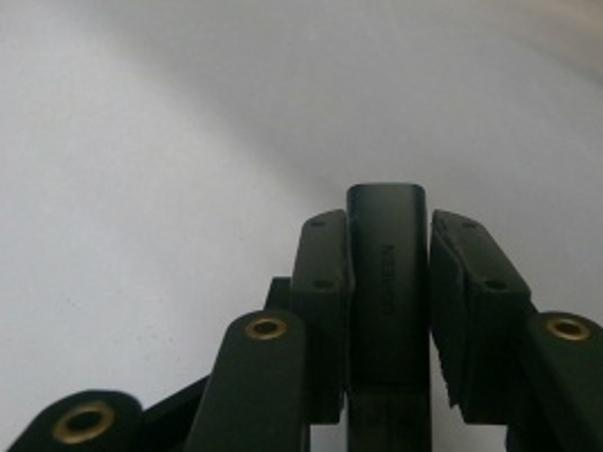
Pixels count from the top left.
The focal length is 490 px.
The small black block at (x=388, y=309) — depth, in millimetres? Roughly 92 millimetres.
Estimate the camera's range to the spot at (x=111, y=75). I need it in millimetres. Maybe 199 millimetres.
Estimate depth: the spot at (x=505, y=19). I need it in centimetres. The camera is 19.0 centimetres from the spot at (x=505, y=19).
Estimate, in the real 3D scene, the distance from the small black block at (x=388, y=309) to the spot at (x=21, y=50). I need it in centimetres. I get 19.9 centimetres.
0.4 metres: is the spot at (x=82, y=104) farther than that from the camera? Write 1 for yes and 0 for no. 0
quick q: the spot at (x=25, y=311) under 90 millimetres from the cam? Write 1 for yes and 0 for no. 0
